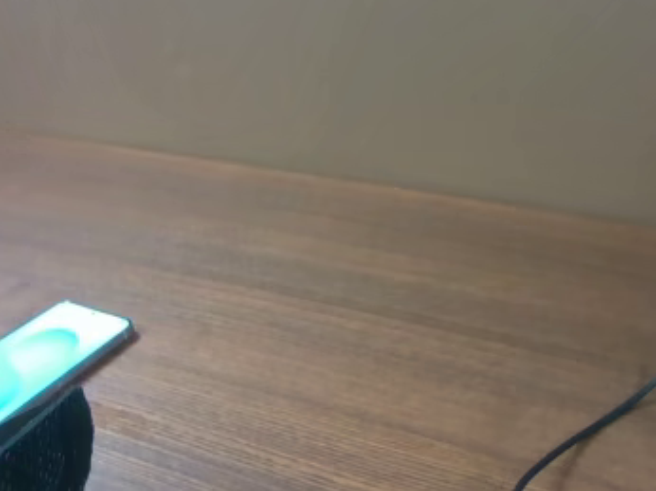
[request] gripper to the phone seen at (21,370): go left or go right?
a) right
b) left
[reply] b
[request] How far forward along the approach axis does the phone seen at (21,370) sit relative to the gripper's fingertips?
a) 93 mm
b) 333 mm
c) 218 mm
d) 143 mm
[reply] c
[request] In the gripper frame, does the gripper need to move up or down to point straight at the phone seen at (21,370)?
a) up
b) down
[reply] b
